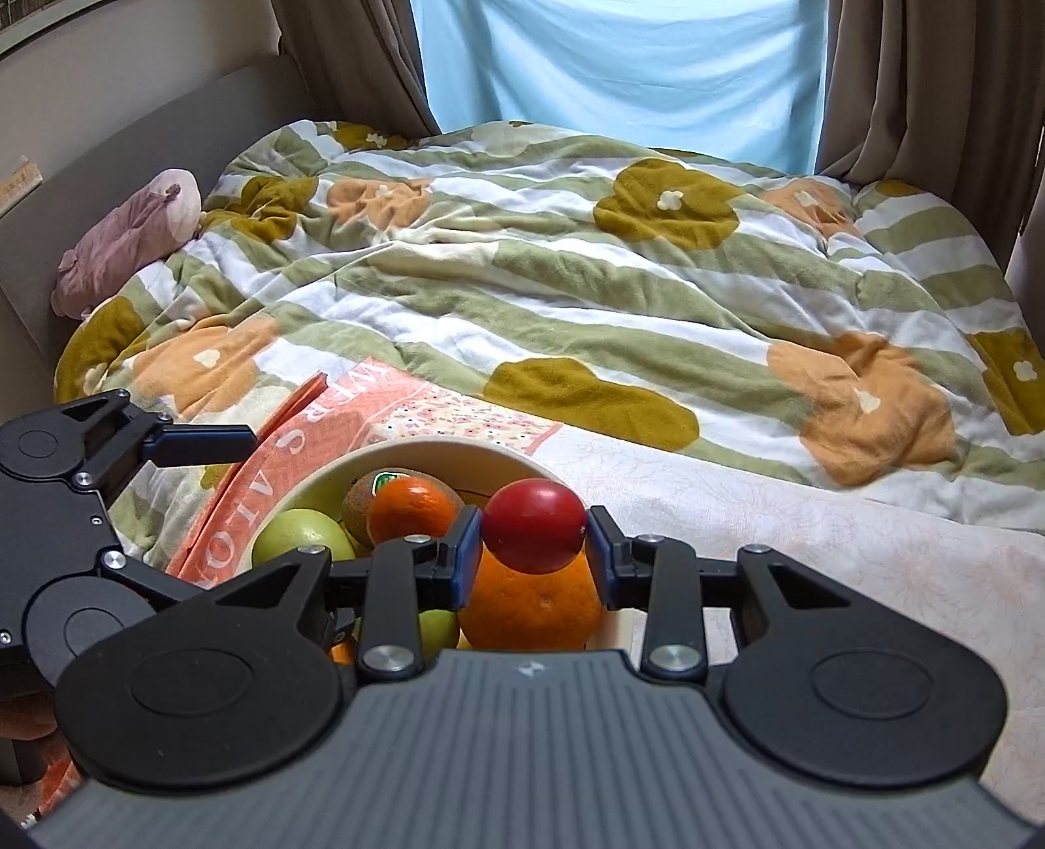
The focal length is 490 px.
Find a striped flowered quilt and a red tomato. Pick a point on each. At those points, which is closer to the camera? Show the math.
Striped flowered quilt: pixel (588, 294), depth ≈ 68.5 cm
Red tomato: pixel (532, 532), depth ≈ 12.9 cm
Depths: 12.9 < 68.5
Answer: red tomato
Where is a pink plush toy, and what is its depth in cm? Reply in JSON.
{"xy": [130, 235], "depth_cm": 69.6}
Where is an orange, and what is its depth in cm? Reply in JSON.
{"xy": [528, 608], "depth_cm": 17.6}
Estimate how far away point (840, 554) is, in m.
0.224
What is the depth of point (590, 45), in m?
1.063
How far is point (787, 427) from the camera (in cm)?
49.5
